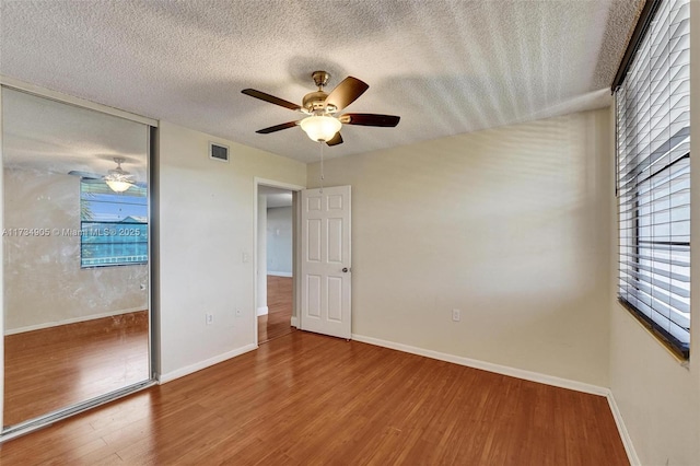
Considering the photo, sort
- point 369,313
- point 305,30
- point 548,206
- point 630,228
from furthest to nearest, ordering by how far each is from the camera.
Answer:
point 369,313 → point 548,206 → point 630,228 → point 305,30

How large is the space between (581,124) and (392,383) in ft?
9.41

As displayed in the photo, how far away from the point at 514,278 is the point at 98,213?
3.76 metres

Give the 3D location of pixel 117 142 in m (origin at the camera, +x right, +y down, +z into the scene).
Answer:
(-2.03, -0.79, 2.69)

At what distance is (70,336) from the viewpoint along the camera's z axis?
2.45 m

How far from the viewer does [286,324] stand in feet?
15.7

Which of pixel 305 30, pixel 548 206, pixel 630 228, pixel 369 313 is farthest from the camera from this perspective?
pixel 369 313

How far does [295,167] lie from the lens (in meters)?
4.39

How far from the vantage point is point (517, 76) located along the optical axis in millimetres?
2109

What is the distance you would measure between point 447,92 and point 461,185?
1194mm

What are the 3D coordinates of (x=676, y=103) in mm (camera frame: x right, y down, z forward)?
(1394, -553, 1315)

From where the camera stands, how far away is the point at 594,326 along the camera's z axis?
2654 mm

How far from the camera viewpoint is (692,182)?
1.11 m

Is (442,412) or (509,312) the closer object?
(442,412)

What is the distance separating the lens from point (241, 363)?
3.31m

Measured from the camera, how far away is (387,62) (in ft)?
6.40

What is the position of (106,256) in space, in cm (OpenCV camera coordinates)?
(-205, 20, 260)

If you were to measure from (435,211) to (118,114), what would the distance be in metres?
3.17

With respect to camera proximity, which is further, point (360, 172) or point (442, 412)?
point (360, 172)

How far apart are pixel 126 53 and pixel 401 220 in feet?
9.34

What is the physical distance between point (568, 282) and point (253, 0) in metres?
3.14

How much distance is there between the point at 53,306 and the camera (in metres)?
2.33

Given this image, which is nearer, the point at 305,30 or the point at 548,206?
the point at 305,30
